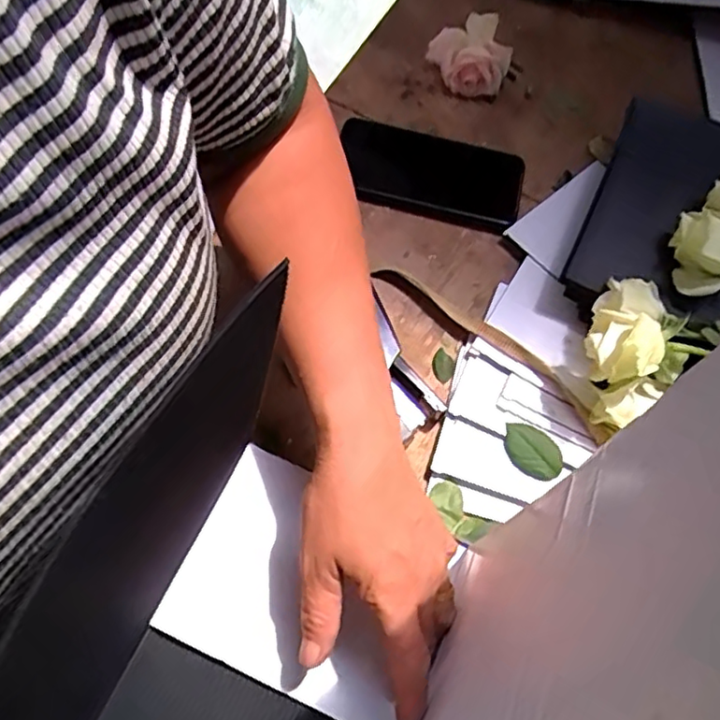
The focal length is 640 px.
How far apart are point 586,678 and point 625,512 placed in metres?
0.122

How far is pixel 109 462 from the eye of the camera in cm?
24.6

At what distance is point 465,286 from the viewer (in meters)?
0.518

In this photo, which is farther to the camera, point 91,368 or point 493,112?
point 493,112

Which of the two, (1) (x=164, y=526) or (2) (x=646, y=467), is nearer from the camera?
(2) (x=646, y=467)

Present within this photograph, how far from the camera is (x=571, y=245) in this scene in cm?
52.2

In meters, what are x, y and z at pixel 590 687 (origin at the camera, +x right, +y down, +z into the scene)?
(0.124, 0.176, 0.344)

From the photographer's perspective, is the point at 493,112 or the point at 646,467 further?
the point at 493,112

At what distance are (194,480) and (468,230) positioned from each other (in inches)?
12.08

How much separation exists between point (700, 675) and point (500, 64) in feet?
1.727

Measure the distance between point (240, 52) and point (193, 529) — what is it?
10.04 inches

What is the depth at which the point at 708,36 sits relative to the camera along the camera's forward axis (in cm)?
68.1

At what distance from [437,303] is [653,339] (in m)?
0.158

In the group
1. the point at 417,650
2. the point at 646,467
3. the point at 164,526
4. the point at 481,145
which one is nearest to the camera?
the point at 646,467

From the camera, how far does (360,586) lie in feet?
1.053

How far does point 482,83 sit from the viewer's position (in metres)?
0.606

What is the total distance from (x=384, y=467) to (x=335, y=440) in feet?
0.095

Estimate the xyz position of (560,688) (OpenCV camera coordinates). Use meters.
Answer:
(0.111, 0.182, 0.354)

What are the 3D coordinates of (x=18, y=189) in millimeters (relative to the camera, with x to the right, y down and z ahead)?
(-99, -49, 185)

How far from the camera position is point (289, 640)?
0.370 meters

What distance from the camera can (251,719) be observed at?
0.360 meters

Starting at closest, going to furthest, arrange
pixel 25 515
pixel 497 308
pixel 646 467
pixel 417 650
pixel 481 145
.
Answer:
pixel 25 515 → pixel 646 467 → pixel 417 650 → pixel 497 308 → pixel 481 145

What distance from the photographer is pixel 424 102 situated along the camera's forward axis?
1.955 ft
